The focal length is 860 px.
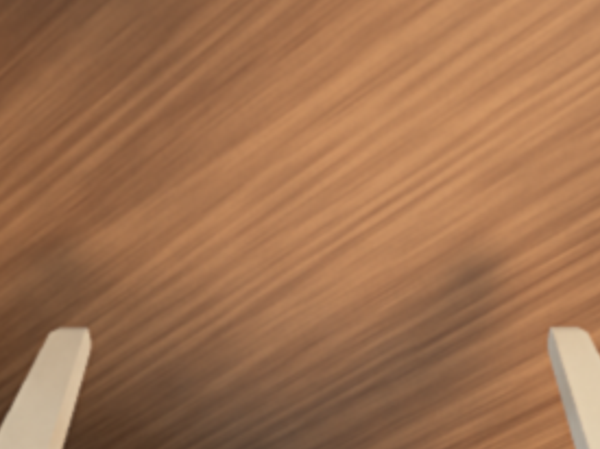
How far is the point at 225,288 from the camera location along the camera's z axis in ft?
0.587

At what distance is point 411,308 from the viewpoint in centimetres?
17.9

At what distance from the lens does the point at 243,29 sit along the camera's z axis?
144mm

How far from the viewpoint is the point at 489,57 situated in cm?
14.3

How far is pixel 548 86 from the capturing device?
0.479 feet

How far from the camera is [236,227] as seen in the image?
169 millimetres

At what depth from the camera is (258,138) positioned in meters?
0.157

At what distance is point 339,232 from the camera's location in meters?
0.168
